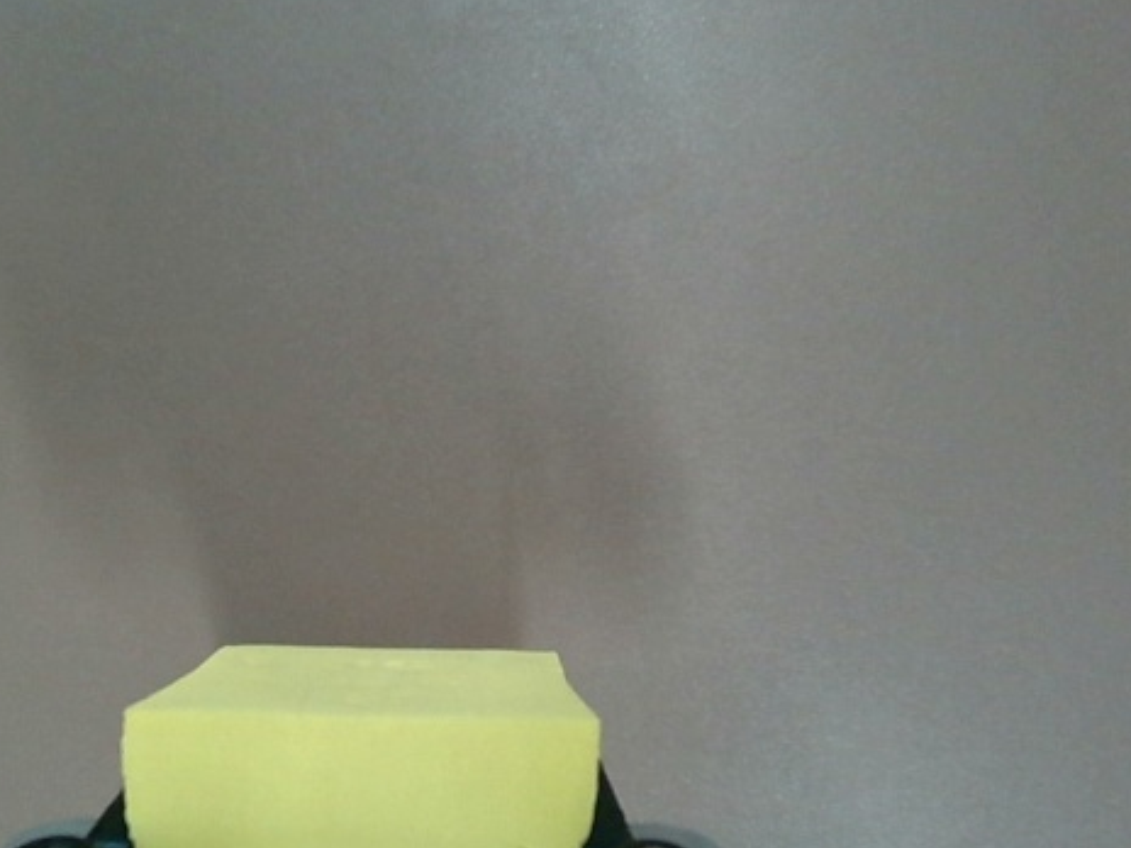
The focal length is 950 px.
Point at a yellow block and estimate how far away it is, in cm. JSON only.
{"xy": [361, 822], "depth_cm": 12.1}
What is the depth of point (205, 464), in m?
0.225
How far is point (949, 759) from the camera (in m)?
0.194
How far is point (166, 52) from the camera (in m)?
0.228
